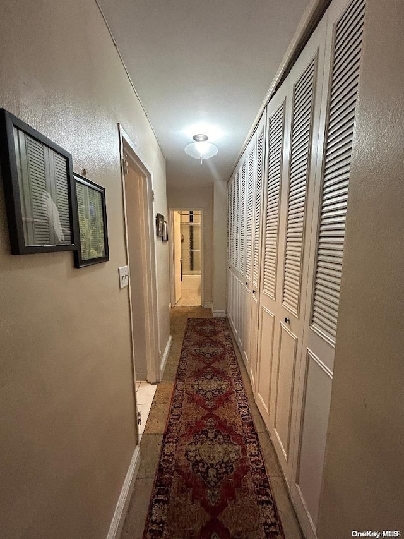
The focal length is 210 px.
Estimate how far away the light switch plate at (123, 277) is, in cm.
121.0
